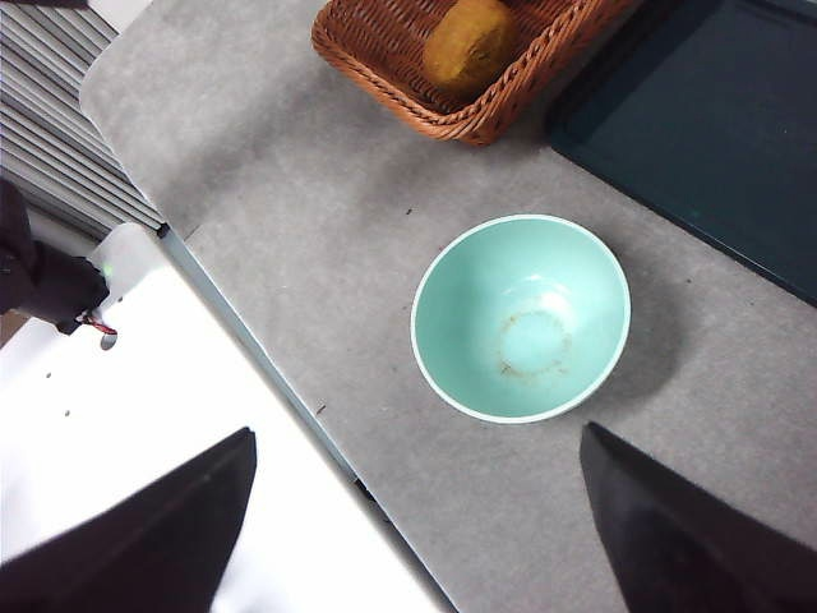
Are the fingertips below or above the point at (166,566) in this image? above
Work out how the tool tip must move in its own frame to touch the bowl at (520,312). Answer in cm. 6.5 to the right / 6.6 down / 23.9 forward
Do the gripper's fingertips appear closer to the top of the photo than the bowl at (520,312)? no
